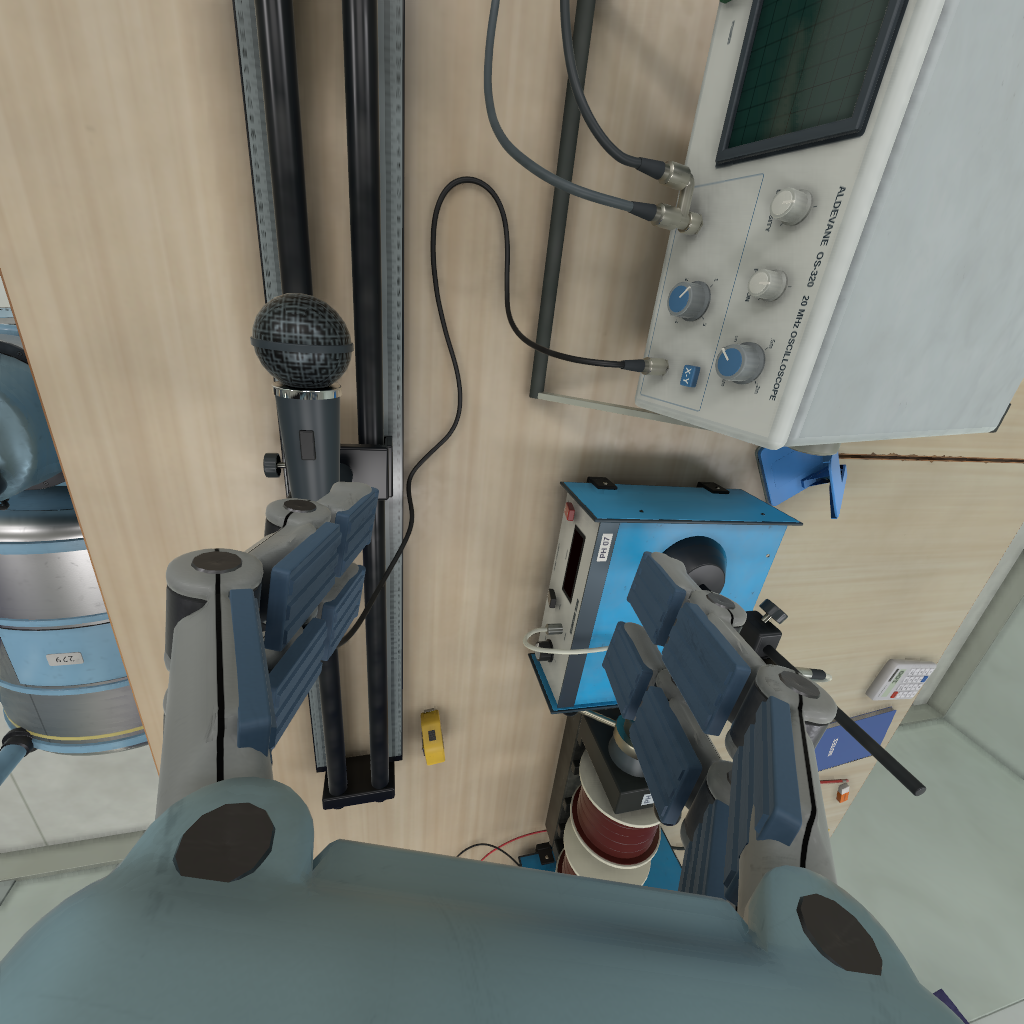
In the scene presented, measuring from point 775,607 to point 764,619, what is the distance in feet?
0.06

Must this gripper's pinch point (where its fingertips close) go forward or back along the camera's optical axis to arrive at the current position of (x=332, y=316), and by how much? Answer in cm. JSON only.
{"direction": "forward", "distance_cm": 10.4}

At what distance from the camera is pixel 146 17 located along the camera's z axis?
0.34 metres

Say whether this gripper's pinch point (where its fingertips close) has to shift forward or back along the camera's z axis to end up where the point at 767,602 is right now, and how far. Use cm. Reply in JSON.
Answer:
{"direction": "forward", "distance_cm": 30.0}

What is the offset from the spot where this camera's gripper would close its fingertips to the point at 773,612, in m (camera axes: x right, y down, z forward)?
(0.254, 0.067, 0.292)

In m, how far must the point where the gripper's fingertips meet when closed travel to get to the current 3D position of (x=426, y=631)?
0.53

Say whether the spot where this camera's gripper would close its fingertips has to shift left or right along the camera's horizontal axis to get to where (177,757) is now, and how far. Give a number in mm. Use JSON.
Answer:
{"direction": "left", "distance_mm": 35}

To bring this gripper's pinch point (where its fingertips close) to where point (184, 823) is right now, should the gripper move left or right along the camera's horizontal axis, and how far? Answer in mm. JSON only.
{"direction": "left", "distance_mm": 26}

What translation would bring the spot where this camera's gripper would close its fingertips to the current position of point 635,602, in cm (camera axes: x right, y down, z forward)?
(4.5, 0.2, 0.6)

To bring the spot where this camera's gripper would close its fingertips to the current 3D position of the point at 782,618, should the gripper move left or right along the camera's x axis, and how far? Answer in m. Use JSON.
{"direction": "right", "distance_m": 0.263}

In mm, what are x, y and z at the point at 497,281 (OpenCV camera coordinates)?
(-15, -240, 478)

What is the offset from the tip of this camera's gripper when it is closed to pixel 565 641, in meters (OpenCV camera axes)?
(0.073, 0.137, 0.438)

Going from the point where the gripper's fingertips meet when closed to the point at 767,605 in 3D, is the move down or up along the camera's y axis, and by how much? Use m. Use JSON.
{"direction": "down", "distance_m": 0.062}

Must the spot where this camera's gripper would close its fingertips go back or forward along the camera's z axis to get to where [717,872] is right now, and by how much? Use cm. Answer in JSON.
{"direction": "back", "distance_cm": 6.3}

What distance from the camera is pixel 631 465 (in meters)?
0.61

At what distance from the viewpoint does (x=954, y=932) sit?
5.734 ft

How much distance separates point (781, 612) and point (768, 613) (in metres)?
0.01

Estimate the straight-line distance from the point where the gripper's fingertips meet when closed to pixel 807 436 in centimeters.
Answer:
29.8

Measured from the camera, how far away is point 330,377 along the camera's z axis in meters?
0.26

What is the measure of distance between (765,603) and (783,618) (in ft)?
0.07
